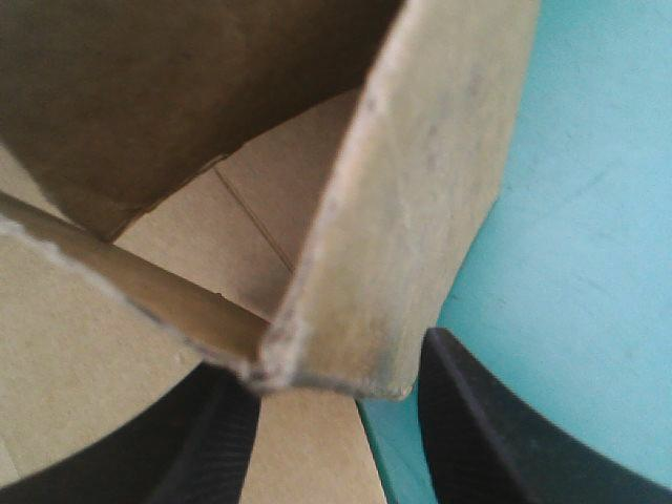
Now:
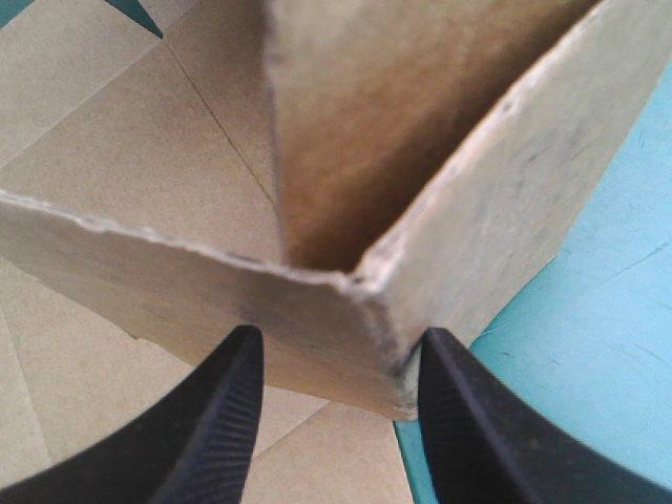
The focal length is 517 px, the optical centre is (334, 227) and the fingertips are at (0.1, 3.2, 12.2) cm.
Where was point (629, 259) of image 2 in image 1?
[569, 191]
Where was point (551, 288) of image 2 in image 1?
[500, 228]
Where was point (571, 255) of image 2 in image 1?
[514, 192]
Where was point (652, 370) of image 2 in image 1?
[594, 300]
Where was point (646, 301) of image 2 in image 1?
[586, 232]
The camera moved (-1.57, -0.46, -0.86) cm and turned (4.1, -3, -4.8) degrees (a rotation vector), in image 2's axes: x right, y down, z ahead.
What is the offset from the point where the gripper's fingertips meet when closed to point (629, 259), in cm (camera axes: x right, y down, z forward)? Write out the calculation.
In image 1: (569, 191)
Lens distortion: small
Without the rotation = (569, 191) rotated by (-4.1, 3, 4.8) degrees = (603, 249)
Disparity in x = 603 − 629 = -26 px
Pixels from centre = 603 − 334 = 269 px
Depth = (focal length × move right − pixels from centre × move ahead) / disparity = (517 × (-1.57) − 269 × (-0.86)) / (-26) = (-811.69 − (-231.34)) / (-26) = -580.35 / (-26) = 22.3 cm
Right of the camera ≈ 12.5 cm
Down from the camera ≈ 1.4 cm
From the fingertips = (right, down, depth) − fingertips = (12.5, 1.4, 22.3) − (0.1, 3.2, 12.2) = (12.4, -1.8, 10.1) cm
Would the fingertips close on that exact spot? no
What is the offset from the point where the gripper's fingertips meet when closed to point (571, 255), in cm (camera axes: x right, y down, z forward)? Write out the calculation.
In image 1: (514, 192)
Lens distortion: small
Without the rotation = (514, 192) rotated by (-4.1, 3, 4.8) degrees = (545, 245)
Disparity in x = 545 − 571 = -26 px
Pixels from centre = 545 − 334 = 211 px
Depth = (focal length × move right − pixels from centre × move ahead) / disparity = (517 × (-1.57) − 211 × (-0.86)) / (-26) = (-811.69 − (-181.46)) / (-26) = -630.23 / (-26) = 24.2 cm
Right of the camera = (x − centre x) × depth / focal length = (571 − 334) × 24.2 / 517 = 11.1 cm
Down from the camera = (y − centre y) × depth / focal length = (255 − 227) × 24.2 / 517 = 1.3 cm
From the fingertips = (right, down, depth) − fingertips = (11.1, 1.3, 24.2) − (0.1, 3.2, 12.2) = (11.0, -1.9, 12.0) cm
Would the fingertips close on that exact spot? no
